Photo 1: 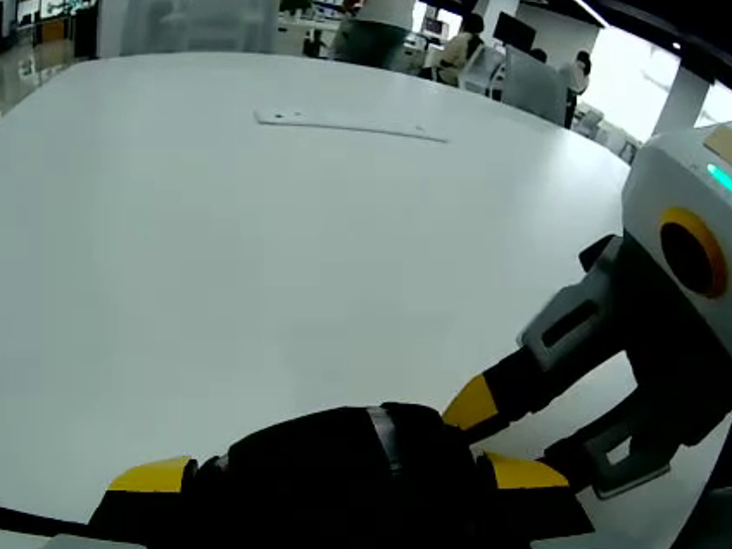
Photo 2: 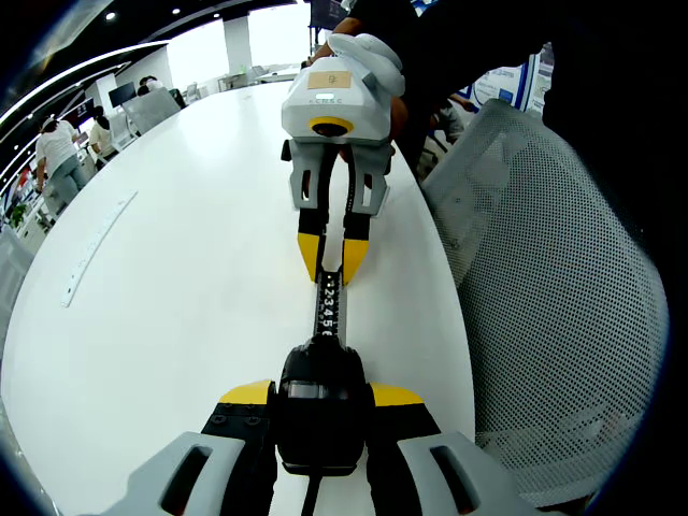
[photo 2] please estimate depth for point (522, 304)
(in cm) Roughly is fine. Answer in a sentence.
The depth of point (522, 304) is 16 cm.
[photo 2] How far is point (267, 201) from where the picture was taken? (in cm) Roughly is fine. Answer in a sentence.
Point (267, 201) is at a depth of 31 cm.
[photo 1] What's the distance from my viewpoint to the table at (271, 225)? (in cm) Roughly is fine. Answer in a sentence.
The estimated depth of the table at (271, 225) from the camera is 28 cm.
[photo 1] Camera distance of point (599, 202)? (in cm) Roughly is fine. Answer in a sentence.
The z-distance from the camera to point (599, 202) is 63 cm.
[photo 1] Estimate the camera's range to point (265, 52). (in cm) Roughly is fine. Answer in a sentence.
Point (265, 52) appears at a camera distance of 92 cm.
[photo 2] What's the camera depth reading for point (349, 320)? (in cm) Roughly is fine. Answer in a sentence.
Along the camera's viewing axis, point (349, 320) is 21 cm out.
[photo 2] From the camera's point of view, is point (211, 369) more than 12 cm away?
yes
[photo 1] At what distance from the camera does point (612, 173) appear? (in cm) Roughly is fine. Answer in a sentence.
The estimated depth of point (612, 173) from the camera is 101 cm.
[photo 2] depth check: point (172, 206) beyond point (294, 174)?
yes
